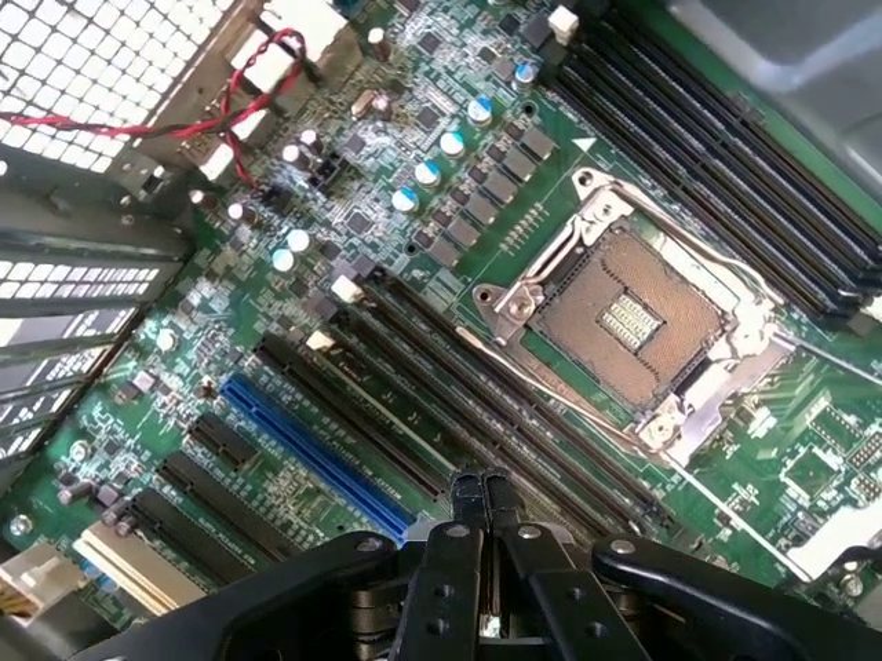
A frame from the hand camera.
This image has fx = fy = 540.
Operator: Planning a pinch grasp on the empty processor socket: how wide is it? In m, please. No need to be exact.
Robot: Around 0.06 metres.
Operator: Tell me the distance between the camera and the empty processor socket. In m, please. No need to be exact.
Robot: Around 0.20 metres.
